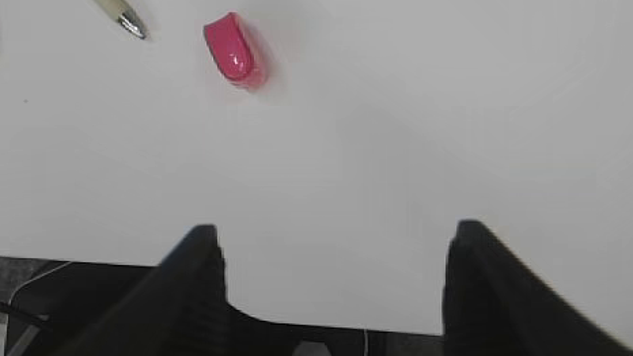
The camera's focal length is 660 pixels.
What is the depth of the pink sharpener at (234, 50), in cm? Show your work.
Actual size ≈ 4.0 cm
Opposite edges: (218, 20), (255, 88)
Size in the image = √((255 − 218)² + (88 − 20)²) = 77 px
Depth = focal length × actual size / size in the image = 660 × 4.0 / 77 = 34.3 cm
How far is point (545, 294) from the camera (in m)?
0.091
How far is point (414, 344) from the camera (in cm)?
115.6
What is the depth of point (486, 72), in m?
0.356
